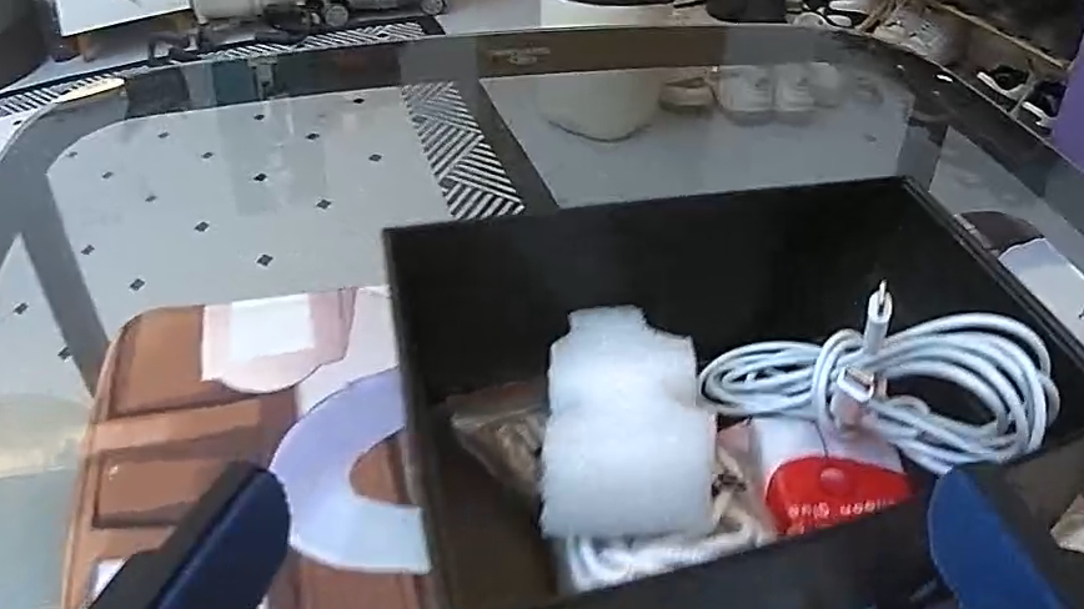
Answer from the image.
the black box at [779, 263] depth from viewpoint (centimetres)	25.6
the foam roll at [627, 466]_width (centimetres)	3.6
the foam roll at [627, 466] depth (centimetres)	15.6
